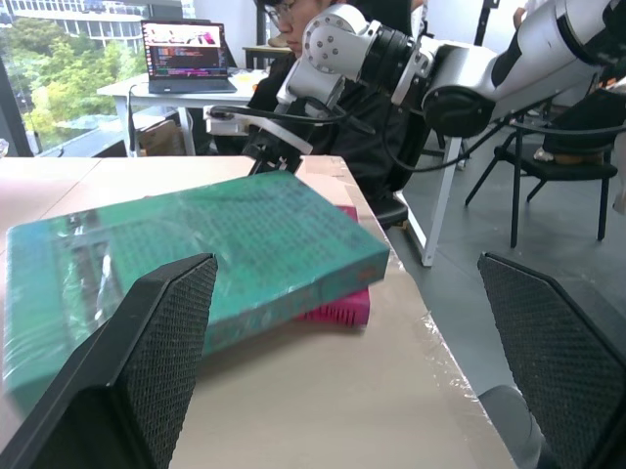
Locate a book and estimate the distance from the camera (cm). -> 196,245, 26.6 cm
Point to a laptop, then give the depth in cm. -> 185,49, 129.3 cm
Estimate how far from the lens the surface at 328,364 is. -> 25.3 cm
